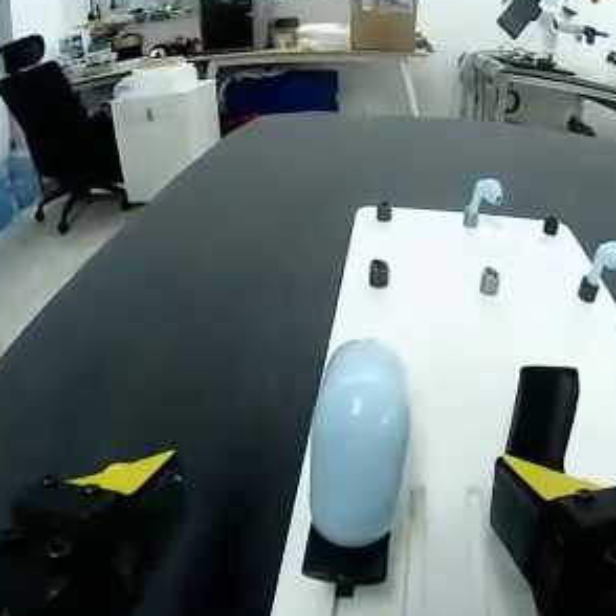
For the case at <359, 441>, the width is 2 centimeters.
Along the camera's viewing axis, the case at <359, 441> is 10 centimeters out.
